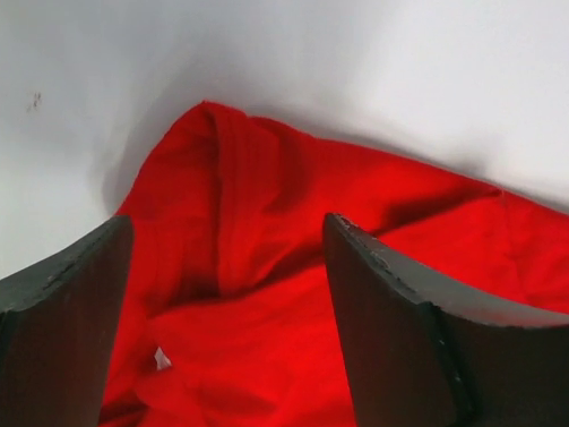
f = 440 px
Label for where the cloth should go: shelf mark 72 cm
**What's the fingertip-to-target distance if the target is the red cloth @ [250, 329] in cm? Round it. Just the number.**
8

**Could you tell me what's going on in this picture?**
A rumpled red cloth lies on a plain, pale surface, with folds and creases across it. Two dark gripper fingers reach in from the bottom left and bottom right, over the fabric.

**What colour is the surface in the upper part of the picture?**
The surface is a pale greyish white.

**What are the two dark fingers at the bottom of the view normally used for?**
Gripping and picking up objects.

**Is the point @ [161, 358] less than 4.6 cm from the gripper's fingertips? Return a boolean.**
False

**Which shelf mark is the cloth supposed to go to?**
The cloth should go to the 72 cm shelf mark.

